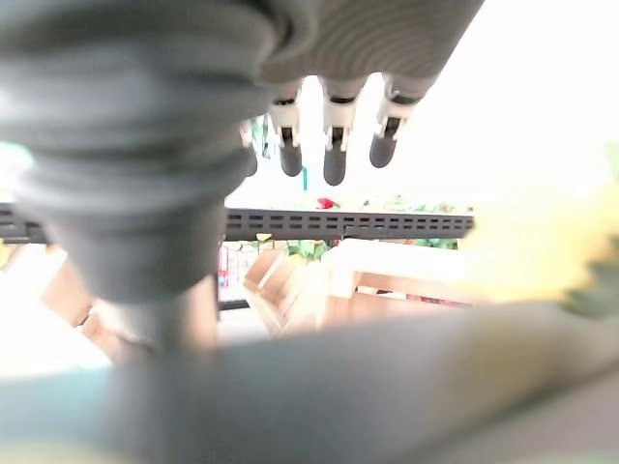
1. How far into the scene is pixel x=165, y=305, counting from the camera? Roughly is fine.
7 cm
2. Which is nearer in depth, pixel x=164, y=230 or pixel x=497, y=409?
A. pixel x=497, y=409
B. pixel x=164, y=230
B
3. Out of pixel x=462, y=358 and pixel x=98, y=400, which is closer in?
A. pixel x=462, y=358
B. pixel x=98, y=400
B
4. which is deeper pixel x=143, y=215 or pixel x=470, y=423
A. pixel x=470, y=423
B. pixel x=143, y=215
A
